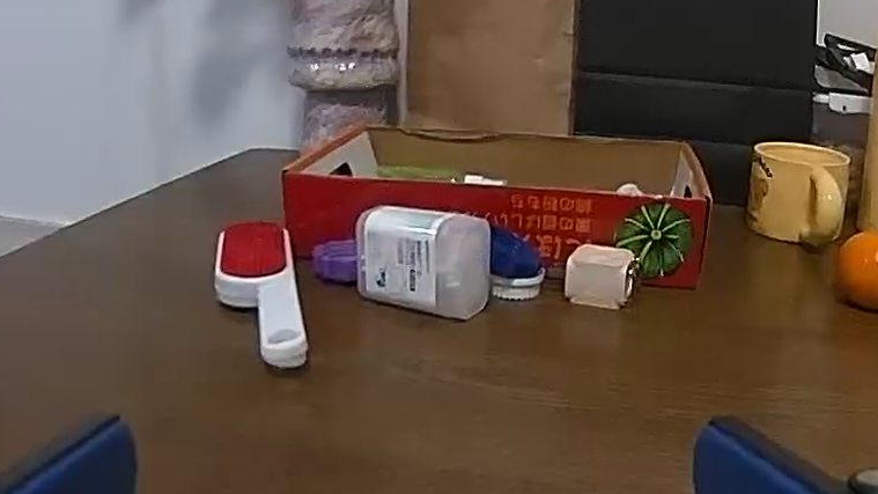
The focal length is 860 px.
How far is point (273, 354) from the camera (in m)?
0.479
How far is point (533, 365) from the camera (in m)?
0.506
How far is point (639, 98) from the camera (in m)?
0.879
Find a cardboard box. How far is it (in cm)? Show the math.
Pixel: (669, 216)
Edge pixels: (282, 182), (710, 216)
Size in the image = √((710 − 282)² + (216 − 182)²) = 429 px
Real size ≈ 32.7 cm
Distance = focal length × real size ÷ size in the image = 860 × 32.7 ÷ 429 = 65.6 cm
